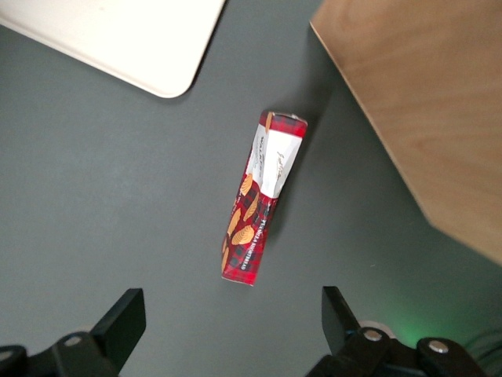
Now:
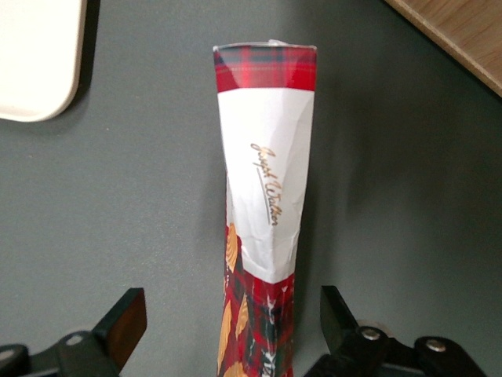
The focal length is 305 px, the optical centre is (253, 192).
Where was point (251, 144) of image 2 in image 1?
[277, 152]
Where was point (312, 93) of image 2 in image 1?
[301, 139]
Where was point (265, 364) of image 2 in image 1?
[261, 224]
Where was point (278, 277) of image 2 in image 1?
[273, 196]
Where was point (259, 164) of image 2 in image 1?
[278, 159]
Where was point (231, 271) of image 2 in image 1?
[243, 195]
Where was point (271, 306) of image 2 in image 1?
[269, 205]
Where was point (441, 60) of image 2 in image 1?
[367, 122]
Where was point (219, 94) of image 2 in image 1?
[269, 130]
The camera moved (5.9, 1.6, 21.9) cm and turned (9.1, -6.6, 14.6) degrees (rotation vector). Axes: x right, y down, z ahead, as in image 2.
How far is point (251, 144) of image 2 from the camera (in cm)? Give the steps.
Match in image 1: (277, 152)
Lens distortion: small
Corrected for the turn = (277, 152) rotated by (-9.1, 6.6, -14.6) degrees = (307, 191)
Disparity in x = 307 - 251 = 56 px
Pixels from centre = 307 - 253 = 54 px
Depth = (focal length * move right - pixels from centre * move ahead) / disparity = (305 * 5.9 - 54 * 21.9) / 56 = (1799.5 - 1182.6) / 56 = 616.9 / 56 = 11.0 cm
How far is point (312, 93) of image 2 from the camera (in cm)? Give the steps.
Match in image 1: (301, 139)
Lens distortion: small
Corrected for the turn = (301, 139) rotated by (-9.1, 6.6, -14.6) degrees = (327, 172)
Disparity in y = 172 - 93 = 79 px
Pixels from centre = 172 - 192 = -20 px
Depth = (focal length * move down - pixels from centre * move ahead) / disparity = (305 * 1.6 - (-20) * 21.9) / 79 = (488 - (-438)) / 79 = 926 / 79 = 11.7 cm
